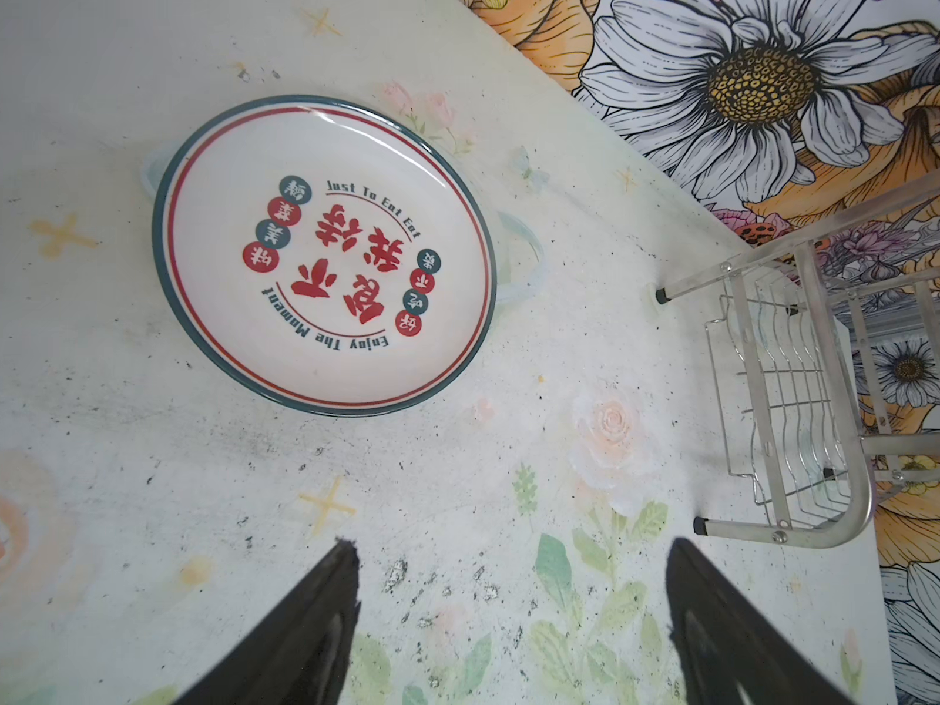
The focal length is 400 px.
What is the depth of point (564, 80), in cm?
43.8
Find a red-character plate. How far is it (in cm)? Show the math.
Pixel: (315, 216)
Opposite edges: (216, 363), (431, 148)
Size in the image = sqrt((431 - 216)**2 + (363 - 148)**2) = 304 px
Real size ~ 19.8 cm
Depth = focal length * real size / size in the image = 400 * 19.8 / 304 = 26.1 cm
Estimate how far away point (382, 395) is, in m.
0.248
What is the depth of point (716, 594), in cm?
7.7
